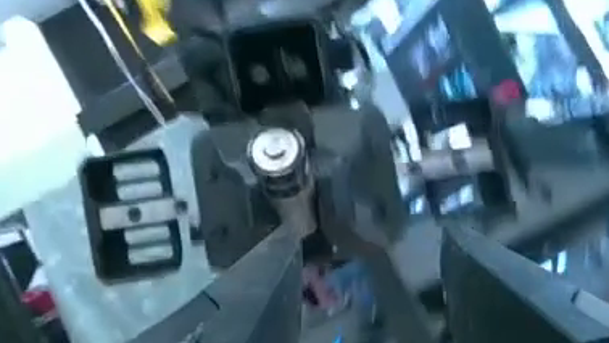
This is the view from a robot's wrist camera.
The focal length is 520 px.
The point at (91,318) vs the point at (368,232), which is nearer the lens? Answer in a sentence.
Comparing the point at (91,318) and the point at (368,232), the smaller distance from the camera belongs to the point at (368,232).
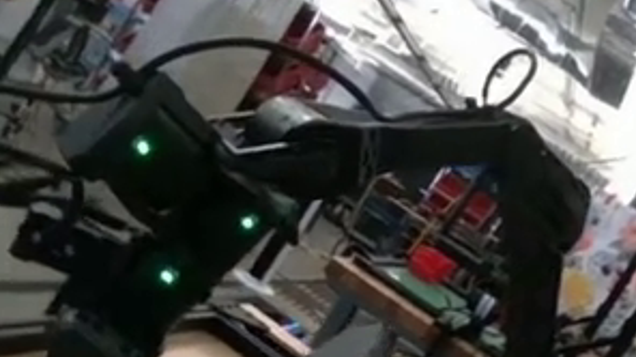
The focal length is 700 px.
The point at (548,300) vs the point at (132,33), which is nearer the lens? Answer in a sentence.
Comparing the point at (548,300) and the point at (132,33), the smaller distance from the camera belongs to the point at (548,300).
